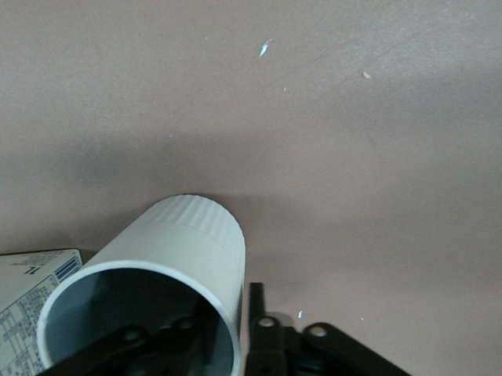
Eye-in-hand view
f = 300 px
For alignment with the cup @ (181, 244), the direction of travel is left.
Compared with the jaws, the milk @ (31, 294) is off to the left.
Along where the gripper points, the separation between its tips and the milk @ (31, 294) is 0.011 m.
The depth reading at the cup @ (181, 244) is 0.138 m.
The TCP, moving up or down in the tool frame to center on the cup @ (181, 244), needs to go 0.037 m up.
